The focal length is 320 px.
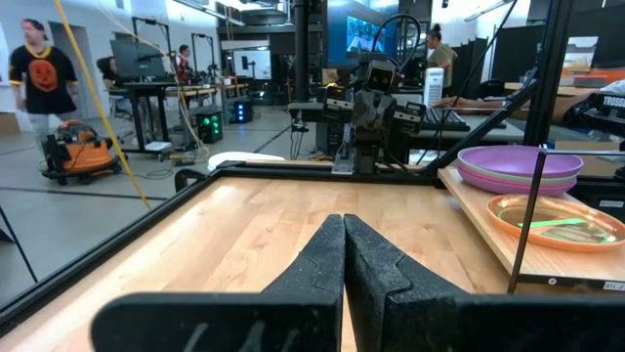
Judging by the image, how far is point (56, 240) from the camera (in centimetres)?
213.6

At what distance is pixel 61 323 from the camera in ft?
1.067

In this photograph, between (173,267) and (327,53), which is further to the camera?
(327,53)

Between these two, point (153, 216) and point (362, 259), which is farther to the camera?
point (153, 216)

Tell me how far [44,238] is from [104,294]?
244.0 cm

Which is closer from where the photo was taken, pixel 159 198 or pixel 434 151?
pixel 434 151

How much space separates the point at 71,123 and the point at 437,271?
13.871ft

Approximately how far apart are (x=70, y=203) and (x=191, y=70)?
8.166 feet

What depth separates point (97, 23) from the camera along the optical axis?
4419 millimetres

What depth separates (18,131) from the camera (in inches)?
181.80

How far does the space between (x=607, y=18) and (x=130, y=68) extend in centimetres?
455.7

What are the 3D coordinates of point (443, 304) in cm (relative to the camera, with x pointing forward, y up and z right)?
(3.9, -1.6, 1.6)

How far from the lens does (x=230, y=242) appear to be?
49.0cm

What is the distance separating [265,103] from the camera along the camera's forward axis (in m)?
5.151

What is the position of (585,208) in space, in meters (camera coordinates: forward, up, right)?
(0.453, -0.043, 0.392)

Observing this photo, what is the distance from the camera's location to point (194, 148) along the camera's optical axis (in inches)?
173.13

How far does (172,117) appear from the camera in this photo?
183.02 inches
